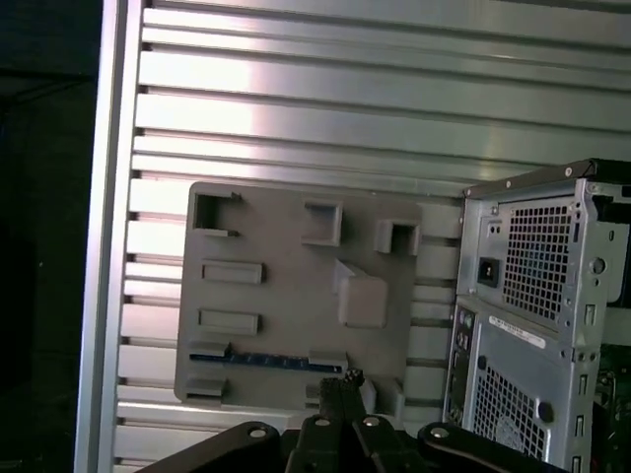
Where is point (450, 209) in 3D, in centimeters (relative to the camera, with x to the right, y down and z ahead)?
(13.0, -3.1, 37.2)

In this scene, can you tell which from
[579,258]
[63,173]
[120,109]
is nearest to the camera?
[579,258]

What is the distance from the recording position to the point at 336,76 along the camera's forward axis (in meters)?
0.364

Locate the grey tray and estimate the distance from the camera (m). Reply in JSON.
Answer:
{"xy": [287, 211], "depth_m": 0.362}

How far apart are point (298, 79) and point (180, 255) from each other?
7.82 inches

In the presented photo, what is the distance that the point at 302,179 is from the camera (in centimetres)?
36.7

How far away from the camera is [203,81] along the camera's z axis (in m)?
0.363

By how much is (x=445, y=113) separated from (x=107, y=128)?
12.48 inches

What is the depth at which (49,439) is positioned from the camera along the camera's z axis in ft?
3.791

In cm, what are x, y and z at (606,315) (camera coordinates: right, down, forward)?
(16.7, 4.2, 22.0)

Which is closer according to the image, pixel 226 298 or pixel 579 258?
pixel 579 258

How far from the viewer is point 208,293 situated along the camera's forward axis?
0.363 m

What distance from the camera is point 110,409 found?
37.2cm

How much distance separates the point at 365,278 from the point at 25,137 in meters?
1.284

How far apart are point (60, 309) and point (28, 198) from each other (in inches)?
13.32

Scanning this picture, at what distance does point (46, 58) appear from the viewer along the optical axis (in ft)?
3.664

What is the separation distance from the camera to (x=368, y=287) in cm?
22.9

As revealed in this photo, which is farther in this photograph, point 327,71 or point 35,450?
point 35,450
